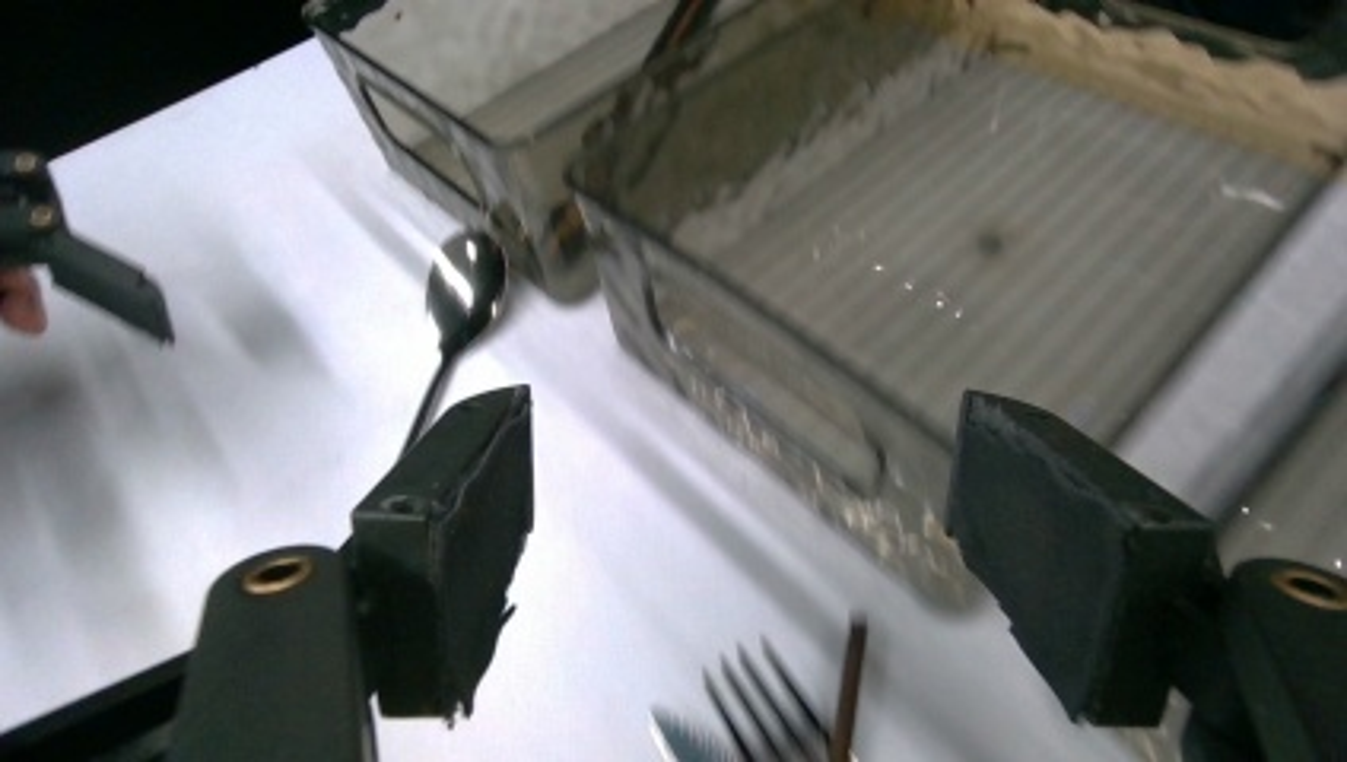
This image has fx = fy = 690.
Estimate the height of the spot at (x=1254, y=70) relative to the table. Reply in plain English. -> Measured up from the table, the spot at (x=1254, y=70) is at 1.8 cm.
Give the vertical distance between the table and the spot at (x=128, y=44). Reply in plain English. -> Relative to the table, the height of the spot at (x=128, y=44) is 1.6 cm.
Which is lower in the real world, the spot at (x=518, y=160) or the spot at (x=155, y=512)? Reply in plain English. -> The one that's lower is the spot at (x=155, y=512).
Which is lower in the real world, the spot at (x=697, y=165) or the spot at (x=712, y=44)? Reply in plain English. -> The one that's lower is the spot at (x=697, y=165).
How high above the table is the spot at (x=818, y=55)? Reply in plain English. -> Measured up from the table, the spot at (x=818, y=55) is at 5.6 cm.
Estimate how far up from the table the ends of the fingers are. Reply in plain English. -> The fingertips are 10.2 cm off the table.
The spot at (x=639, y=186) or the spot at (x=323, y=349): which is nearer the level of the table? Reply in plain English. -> The one that's lower is the spot at (x=323, y=349).
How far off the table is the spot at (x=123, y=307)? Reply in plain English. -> Relative to the table, the height of the spot at (x=123, y=307) is 5.4 cm.
